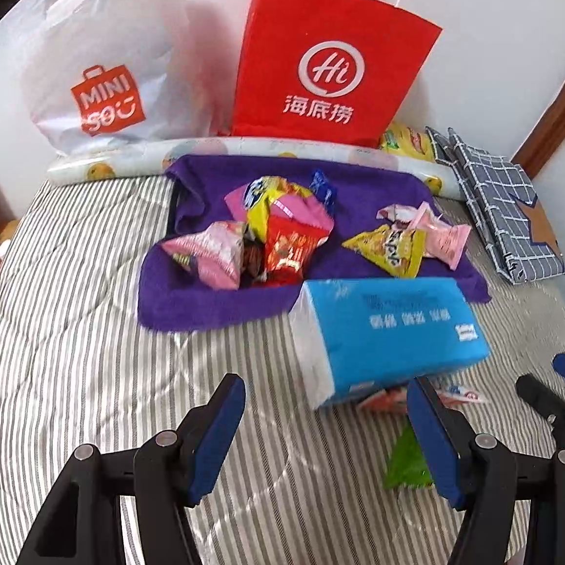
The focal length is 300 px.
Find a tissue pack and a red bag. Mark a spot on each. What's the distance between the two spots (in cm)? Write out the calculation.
Tissue pack: pixel (393, 332), depth ≈ 21.3 cm
Red bag: pixel (330, 59), depth ≈ 28.6 cm
Offset in the image plane ≈ 33.1 cm
Depth offset = 28.6 − 21.3 = 7.3 cm
Distance = √(offset in the image plane² + depth offset²) = √(33.1² + 7.3²) = 33.9 cm
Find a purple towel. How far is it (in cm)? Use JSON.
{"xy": [202, 308], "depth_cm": 21.6}
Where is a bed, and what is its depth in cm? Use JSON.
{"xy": [75, 362], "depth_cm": 18.1}
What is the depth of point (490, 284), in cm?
38.9
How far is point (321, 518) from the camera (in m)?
0.178
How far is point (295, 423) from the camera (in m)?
0.216
